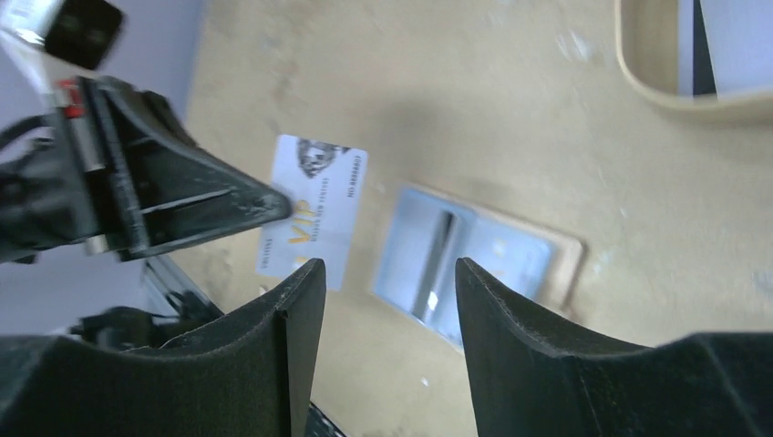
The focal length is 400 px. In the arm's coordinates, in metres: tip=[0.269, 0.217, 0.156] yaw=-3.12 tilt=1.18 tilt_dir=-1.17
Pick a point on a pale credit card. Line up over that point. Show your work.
Pale credit card: at (317, 175)
Spot straight below the gripper: (535, 270)
Error right in the picture ~ -0.082 m
Error up in the picture ~ 0.055 m
Picture right, in the arm's axes = (cos(yaw), sin(yaw)) = (cos(-3.12), sin(-3.12)) = (-1.000, -0.022)
Picture up, in the arm's axes = (-sin(yaw), cos(yaw)) = (0.022, -1.000)
Move = error right * picture right + error up * picture up = -0.082 * (-1.000, -0.022) + 0.055 * (0.022, -1.000) = (0.083, -0.053) m
Goal = tip + move = (0.269, 0.217) + (0.083, -0.053) = (0.352, 0.164) m
Distance to move = sqrt(0.083**2 + (-0.053)**2) = 0.098 m
Lined up already (within 0.02 m)? 0.098 >= 0.02, so no
